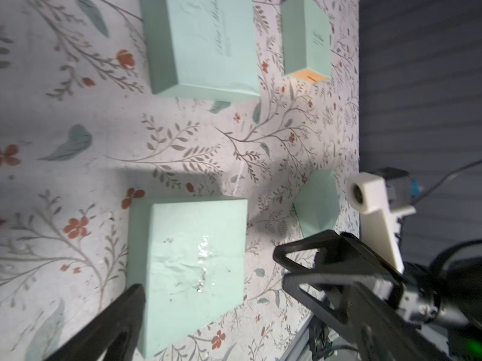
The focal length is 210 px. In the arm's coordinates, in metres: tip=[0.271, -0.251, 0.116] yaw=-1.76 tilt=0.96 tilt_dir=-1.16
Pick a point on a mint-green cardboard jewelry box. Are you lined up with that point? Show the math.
Mint-green cardboard jewelry box: at (197, 26)
Spot straight below the gripper: (172, 259)
Gap right in the picture ≈ 0.017 m
Gap up in the picture ≈ 0.153 m
Picture right, in the arm's axes = (cos(yaw), sin(yaw)) = (cos(-1.76), sin(-1.76)) = (-0.188, -0.982)
Picture up, in the arm's axes = (-sin(yaw), cos(yaw)) = (0.982, -0.188)
Move = gap right × picture right + gap up × picture up = 0.017 × (-0.188, -0.982) + 0.153 × (0.982, -0.188) = (0.147, -0.045) m
Goal = tip + move = (0.271, -0.251) + (0.147, -0.045) = (0.418, -0.296) m
Distance to move = √(0.147² + (-0.045)²) = 0.154 m
Lined up (within 0.02 m)? 0.154 ≥ 0.02, so no
